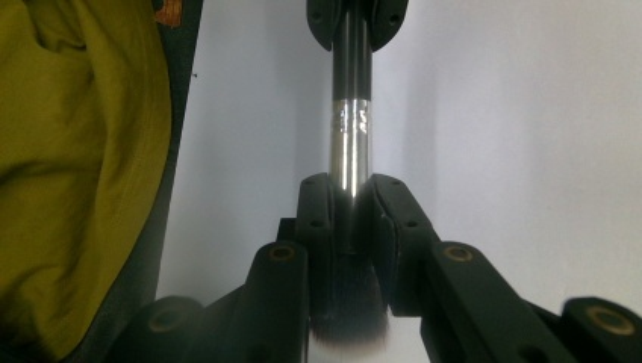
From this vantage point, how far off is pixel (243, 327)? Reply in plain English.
Pixel (243, 327) sits 50 mm from the camera.
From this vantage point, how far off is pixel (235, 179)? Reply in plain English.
Pixel (235, 179) sits 160 mm from the camera.
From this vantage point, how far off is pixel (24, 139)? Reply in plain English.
Pixel (24, 139) sits 194 mm from the camera.
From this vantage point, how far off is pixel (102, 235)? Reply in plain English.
Pixel (102, 235) sits 222 mm from the camera.
